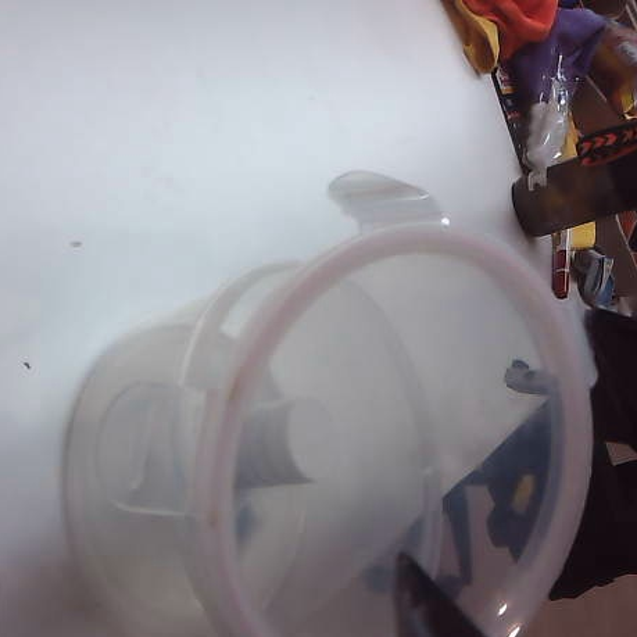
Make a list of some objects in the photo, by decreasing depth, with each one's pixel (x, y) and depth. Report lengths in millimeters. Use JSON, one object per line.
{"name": "purple cloth", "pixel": [573, 38], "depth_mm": 769}
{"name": "clear plastic bag", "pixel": [548, 118], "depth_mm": 747}
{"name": "yellow cloth", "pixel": [479, 36], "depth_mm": 694}

